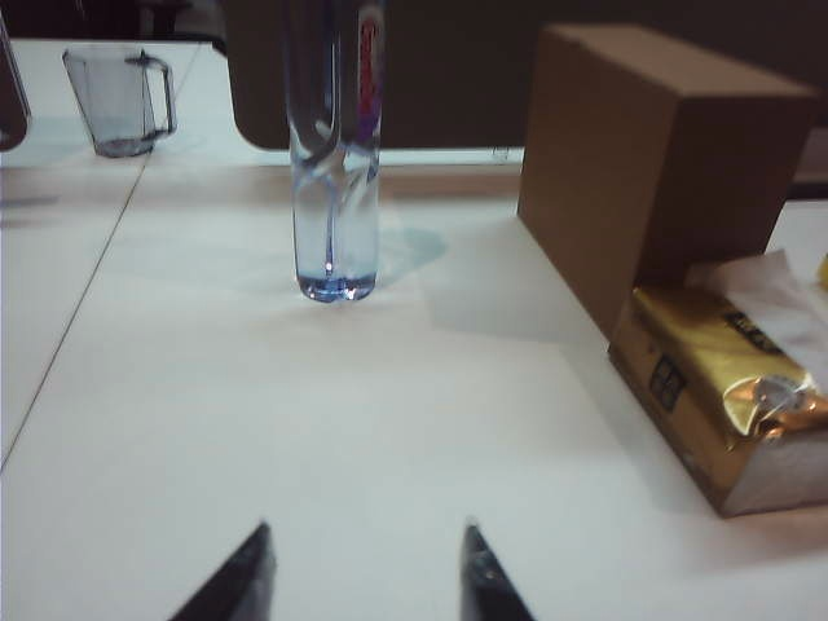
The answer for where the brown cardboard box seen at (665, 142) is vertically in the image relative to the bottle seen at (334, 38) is down.
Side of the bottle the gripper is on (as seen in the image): right
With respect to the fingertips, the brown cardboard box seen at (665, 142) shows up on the right side of the frame.
